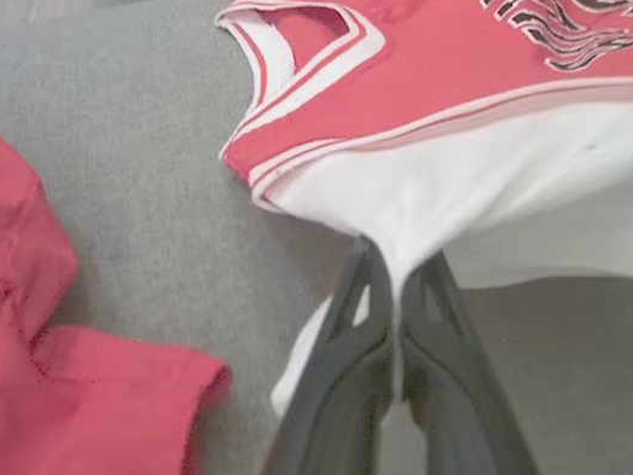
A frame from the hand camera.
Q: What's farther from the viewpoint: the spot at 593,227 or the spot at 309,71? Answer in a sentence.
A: That's the spot at 309,71.
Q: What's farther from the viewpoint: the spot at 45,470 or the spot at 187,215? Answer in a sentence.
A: That's the spot at 187,215.
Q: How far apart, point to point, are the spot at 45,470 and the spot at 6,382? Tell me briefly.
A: Somewhere around 2.8 centimeters.
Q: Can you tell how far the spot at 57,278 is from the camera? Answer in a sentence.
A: I'd say 20.2 centimeters.
